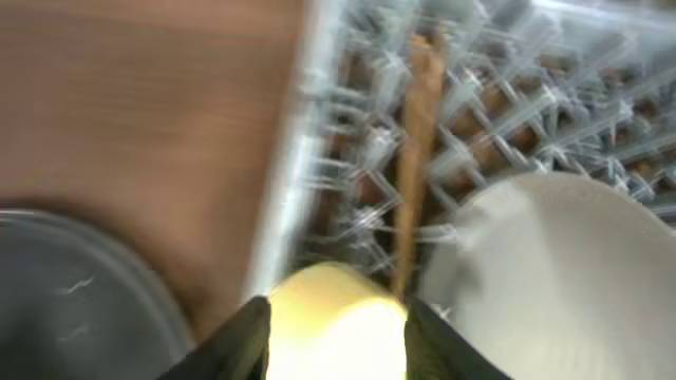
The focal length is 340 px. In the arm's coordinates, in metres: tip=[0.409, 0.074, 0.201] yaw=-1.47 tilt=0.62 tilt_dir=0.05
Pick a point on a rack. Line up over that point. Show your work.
Rack: pixel (507, 86)
Going straight down, the gripper lands at: (328, 284)
Offset right in the image ≈ 0.169 m
Offset up in the image ≈ 0.176 m
Image right, in the arm's axes = (cos(yaw), sin(yaw)) = (cos(-1.47), sin(-1.47)) = (0.101, -0.995)
Image up, in the arm's axes = (-sin(yaw), cos(yaw)) = (0.995, 0.101)
Move = offset right * image right + offset up * image up = 0.169 * (0.101, -0.995) + 0.176 * (0.995, 0.101) = (0.192, -0.150) m
Goal = tip + move = (0.409, 0.074) + (0.192, -0.150) = (0.601, -0.076) m
Distance to move = sqrt(0.192^2 + (-0.150)^2) = 0.244 m
Lined up to begin with (within 0.02 m)? 0.244 >= 0.02, so no
